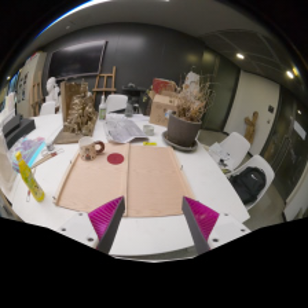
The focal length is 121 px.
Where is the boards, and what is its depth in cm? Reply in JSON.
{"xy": [135, 179], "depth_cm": 51.6}
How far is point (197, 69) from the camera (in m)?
2.292
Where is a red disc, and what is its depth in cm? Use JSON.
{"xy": [116, 158], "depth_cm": 60.0}
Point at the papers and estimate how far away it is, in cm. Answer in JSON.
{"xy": [129, 131], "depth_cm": 86.0}
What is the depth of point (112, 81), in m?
2.132
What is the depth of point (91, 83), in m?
2.015
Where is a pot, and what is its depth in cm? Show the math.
Pixel: (183, 129)
Endpoints: (167, 127), (195, 135)
Span in the image = sqrt((195 - 167)^2 + (135 - 127)^2) = 29 px
Actual span: about 19.1 cm
Depth = focal length * actual span / span in the image = 121 * 19.1 / 29 = 79.7 cm
